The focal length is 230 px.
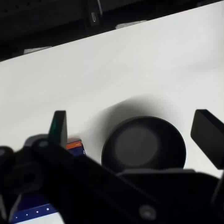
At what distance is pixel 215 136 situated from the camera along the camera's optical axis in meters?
0.140

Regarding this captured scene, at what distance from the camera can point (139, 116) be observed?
497 millimetres

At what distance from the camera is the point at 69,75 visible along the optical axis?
0.465m

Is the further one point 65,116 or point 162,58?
point 162,58

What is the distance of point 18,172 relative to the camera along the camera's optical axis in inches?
4.07

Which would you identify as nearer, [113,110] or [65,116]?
[65,116]

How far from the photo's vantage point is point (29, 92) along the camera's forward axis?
0.464 meters

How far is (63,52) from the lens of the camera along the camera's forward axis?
0.455 m

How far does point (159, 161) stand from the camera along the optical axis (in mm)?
511

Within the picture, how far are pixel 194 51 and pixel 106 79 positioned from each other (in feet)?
0.622

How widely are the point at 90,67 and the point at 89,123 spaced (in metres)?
0.118

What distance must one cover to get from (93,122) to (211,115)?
0.352 metres

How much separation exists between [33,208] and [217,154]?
43.1cm

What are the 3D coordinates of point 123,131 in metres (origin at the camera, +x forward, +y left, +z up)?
(0.485, -0.023, -0.041)

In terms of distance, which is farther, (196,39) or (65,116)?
(196,39)

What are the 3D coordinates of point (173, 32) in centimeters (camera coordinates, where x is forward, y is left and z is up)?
(47.0, -12.3, 16.0)

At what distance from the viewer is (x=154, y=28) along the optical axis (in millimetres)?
465
